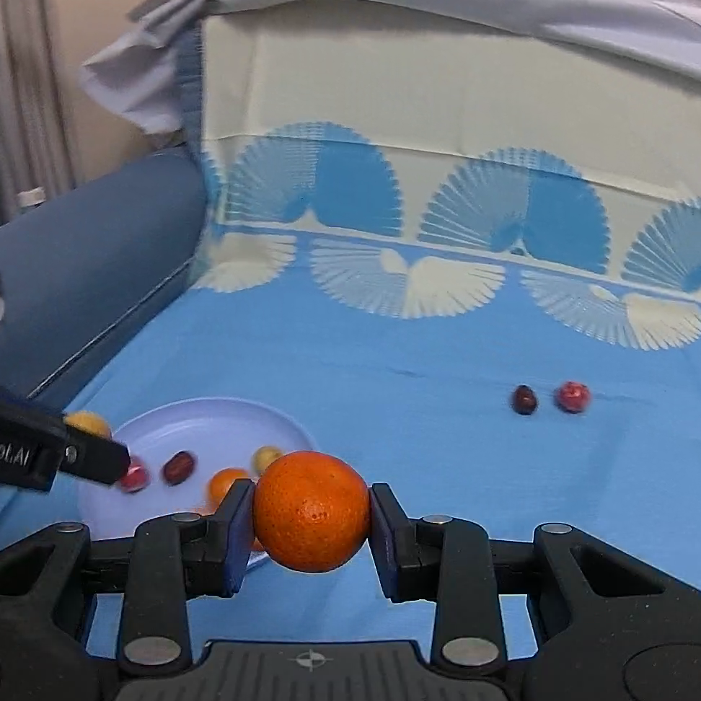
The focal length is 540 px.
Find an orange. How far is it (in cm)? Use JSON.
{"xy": [312, 510], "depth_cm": 12.8}
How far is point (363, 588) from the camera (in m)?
0.35
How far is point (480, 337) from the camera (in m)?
0.61
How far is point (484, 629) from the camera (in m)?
0.06
